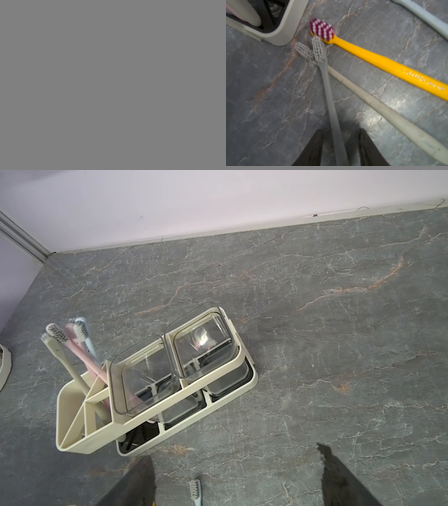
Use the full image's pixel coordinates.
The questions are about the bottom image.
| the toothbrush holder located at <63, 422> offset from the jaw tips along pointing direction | 0.139 meters. |
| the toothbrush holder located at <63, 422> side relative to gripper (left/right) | Left. |
